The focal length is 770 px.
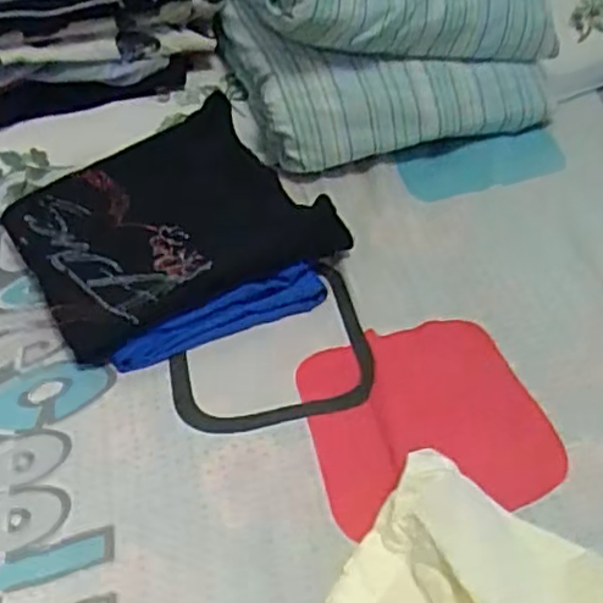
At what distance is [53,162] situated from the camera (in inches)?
34.06

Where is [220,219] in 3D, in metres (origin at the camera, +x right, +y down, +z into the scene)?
(-0.084, -0.085, 0.792)

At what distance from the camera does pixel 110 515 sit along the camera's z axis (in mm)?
576

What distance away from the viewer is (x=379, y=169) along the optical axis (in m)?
0.898

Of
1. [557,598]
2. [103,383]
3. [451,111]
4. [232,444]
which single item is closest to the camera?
[557,598]

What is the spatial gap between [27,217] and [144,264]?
159 mm

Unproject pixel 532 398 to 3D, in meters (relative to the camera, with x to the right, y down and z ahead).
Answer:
(0.192, 0.080, 0.653)

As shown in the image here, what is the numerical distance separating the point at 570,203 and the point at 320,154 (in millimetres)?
276

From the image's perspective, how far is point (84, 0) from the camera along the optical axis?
0.813m

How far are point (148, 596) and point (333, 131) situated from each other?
0.520m

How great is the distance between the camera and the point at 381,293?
2.477ft

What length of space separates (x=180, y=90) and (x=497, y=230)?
423 mm

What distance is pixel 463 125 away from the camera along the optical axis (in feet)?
2.997

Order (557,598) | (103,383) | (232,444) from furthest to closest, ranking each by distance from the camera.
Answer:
(103,383) > (232,444) > (557,598)

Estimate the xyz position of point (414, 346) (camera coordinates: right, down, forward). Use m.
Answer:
(0.102, 0.040, 0.704)

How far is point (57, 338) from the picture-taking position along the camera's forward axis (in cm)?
72.1

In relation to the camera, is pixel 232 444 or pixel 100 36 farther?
pixel 100 36

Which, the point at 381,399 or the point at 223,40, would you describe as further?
the point at 223,40

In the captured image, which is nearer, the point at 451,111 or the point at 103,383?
the point at 103,383

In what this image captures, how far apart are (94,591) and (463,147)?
0.642 metres

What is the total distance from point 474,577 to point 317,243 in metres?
0.365

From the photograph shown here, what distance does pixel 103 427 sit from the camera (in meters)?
0.631

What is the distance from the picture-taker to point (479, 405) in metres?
0.651
